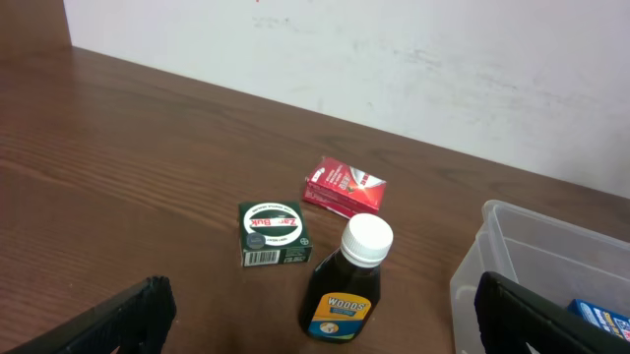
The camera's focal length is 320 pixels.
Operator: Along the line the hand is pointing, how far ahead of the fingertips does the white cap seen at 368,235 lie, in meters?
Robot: 0.089 m
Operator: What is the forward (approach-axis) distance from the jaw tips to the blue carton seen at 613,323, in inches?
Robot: 5.0 in
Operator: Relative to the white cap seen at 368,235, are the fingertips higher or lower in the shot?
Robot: Lower
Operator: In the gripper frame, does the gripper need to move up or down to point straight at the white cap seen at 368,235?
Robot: Down
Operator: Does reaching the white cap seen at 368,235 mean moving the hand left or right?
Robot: Right
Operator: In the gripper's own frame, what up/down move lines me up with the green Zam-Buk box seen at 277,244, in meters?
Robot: Down: 0.107 m
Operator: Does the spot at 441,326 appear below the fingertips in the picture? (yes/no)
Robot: Yes
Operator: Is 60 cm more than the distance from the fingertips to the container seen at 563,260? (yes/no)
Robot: Yes
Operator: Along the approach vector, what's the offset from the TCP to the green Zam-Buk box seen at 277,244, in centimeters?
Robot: 16.0 cm
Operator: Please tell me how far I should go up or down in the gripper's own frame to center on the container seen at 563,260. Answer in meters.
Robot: Down: 0.139 m
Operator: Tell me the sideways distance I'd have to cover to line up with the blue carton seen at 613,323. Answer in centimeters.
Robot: Right: 26.6 cm
